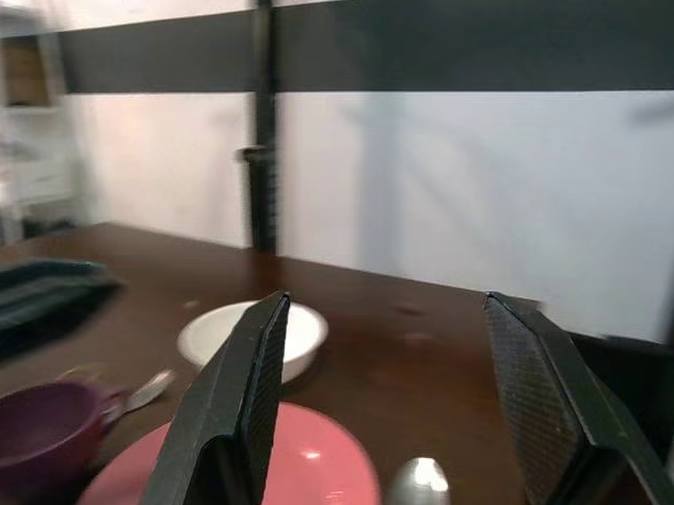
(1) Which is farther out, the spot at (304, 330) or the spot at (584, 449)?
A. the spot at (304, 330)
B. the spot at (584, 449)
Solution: A
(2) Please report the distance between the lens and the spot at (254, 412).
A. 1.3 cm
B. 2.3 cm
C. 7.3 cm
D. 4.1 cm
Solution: C
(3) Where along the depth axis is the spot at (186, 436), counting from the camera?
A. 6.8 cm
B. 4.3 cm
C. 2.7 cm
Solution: A
